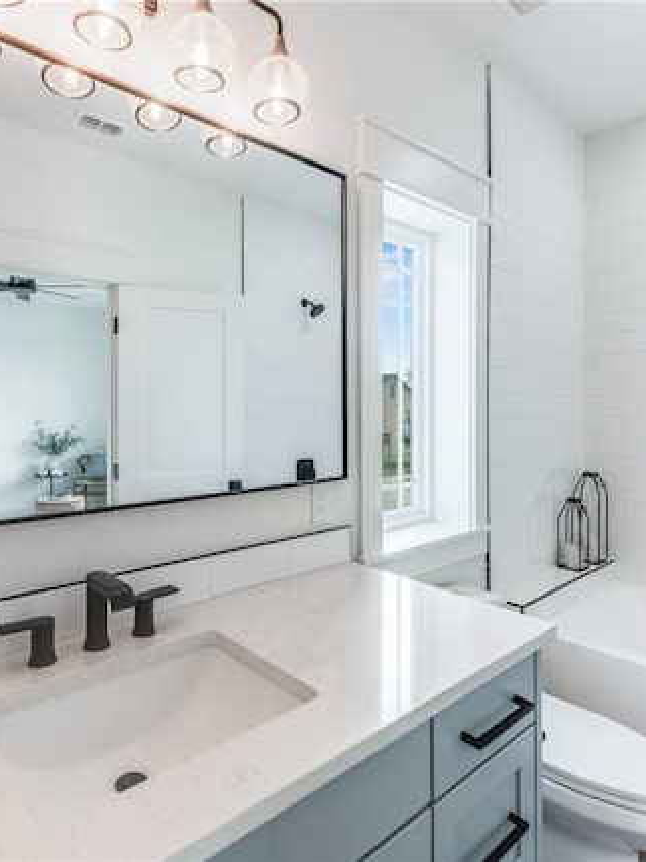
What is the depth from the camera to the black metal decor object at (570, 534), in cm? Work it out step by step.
Edge pixels: (573, 497), (572, 571)
Real size across the view ≈ 35.4 cm
Size in pixels = sqrt((573 - 572)^2 + (571 - 497)^2) = 74 px
Focal length ≈ 530 px
Distance = focal length * real size / size in pixels = 530 * 35.4 / 74 = 253.5 cm
